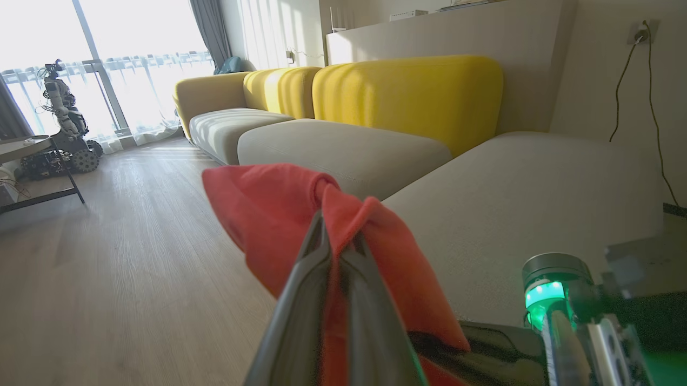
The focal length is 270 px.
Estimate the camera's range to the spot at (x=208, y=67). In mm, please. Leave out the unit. 3279
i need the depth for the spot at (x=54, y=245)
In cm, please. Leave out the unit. 128
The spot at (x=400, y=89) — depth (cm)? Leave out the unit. 128
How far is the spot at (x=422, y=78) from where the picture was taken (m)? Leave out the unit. 1.19
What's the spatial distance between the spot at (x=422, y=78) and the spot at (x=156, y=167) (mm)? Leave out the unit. 2315
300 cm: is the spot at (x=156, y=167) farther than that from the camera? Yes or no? No.
